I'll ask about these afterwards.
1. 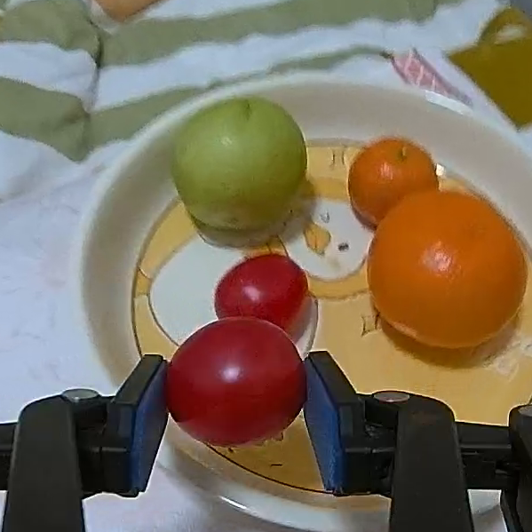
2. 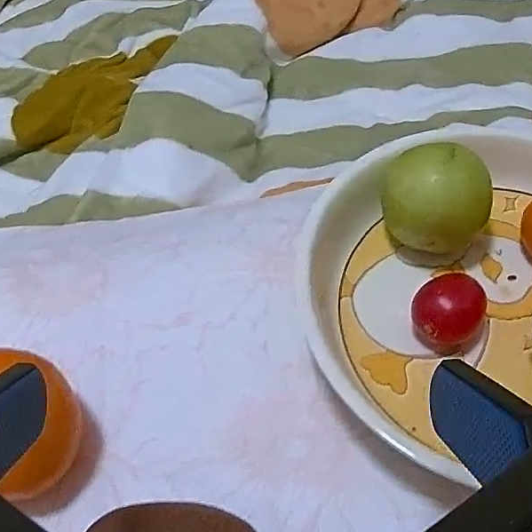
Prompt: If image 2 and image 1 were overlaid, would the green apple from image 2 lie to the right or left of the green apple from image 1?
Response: right

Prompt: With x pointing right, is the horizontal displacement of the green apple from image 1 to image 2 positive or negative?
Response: positive

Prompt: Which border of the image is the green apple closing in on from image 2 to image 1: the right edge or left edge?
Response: left edge

